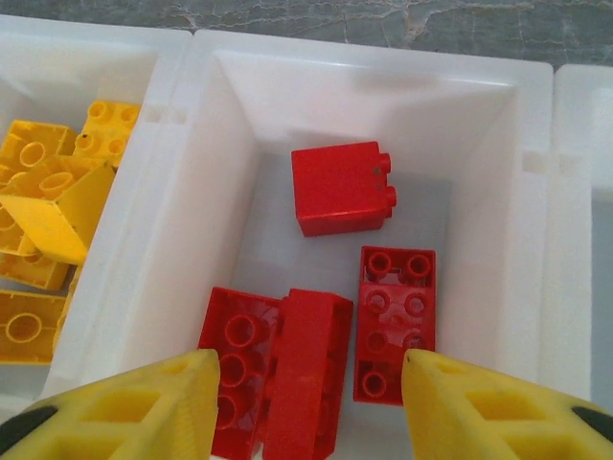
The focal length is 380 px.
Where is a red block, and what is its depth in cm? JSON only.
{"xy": [343, 195], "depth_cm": 15.6}
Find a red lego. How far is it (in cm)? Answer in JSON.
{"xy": [282, 349], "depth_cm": 14.6}
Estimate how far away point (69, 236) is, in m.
0.153
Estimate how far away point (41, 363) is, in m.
0.170
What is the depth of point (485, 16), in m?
0.214
